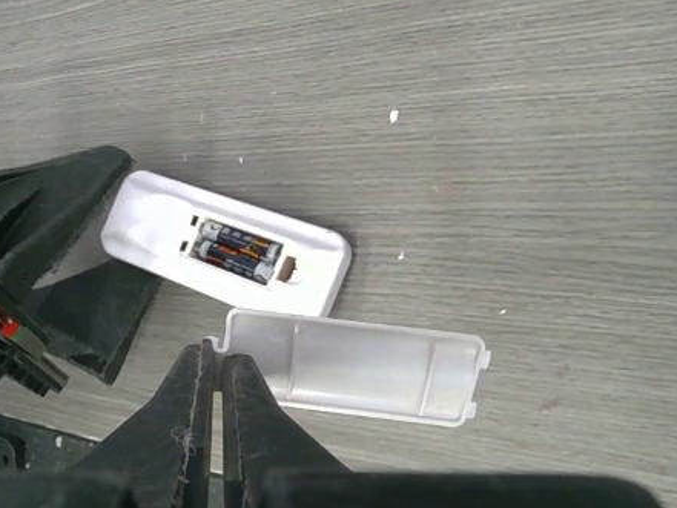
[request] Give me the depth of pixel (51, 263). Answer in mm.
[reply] 247 millimetres, roughly.
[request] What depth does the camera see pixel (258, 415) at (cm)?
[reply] 10.1 centimetres.
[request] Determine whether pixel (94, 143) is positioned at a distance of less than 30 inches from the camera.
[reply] yep
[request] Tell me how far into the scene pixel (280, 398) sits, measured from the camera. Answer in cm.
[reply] Estimated at 14.8 centimetres.
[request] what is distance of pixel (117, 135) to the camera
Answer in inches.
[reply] That's 14.4 inches.
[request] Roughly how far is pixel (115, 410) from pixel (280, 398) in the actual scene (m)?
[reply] Straight line: 0.275 metres.
